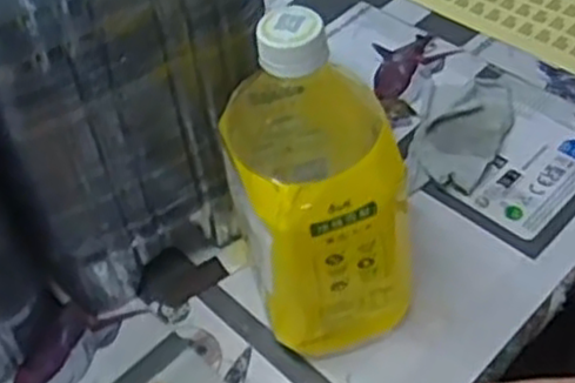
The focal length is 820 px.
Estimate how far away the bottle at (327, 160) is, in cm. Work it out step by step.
Endpoints: (269, 11), (365, 342)
Real size ~ 18.1 cm
Size in pixels = sqrt((365 - 269)**2 + (342 - 11)**2) = 345 px
Distance from the camera = focal length * real size / size in pixels = 820 * 18.1 / 345 = 43.0 cm
